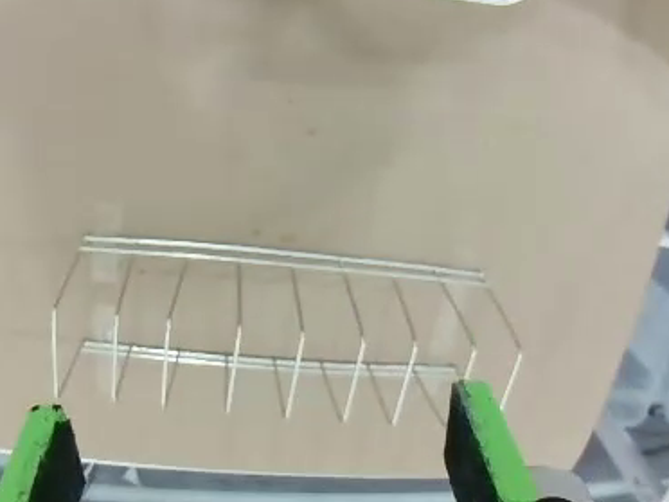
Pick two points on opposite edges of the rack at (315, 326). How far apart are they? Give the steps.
Physical span ~ 37.9 cm
Opposite edges: (53, 316), (521, 350)
Span in pixels = sqrt((521 - 53)**2 + (350 - 316)**2) = 469 px
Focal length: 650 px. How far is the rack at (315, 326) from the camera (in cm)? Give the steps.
Distance = focal length * physical span / span in pixels = 650 * 37.9 / 469 = 52.5 cm
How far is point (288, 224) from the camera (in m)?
0.464
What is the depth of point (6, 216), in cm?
44.9
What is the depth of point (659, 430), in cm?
176.1
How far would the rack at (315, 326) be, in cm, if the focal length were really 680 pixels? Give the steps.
Distance = focal length * physical span / span in pixels = 680 * 37.9 / 469 = 55.0 cm
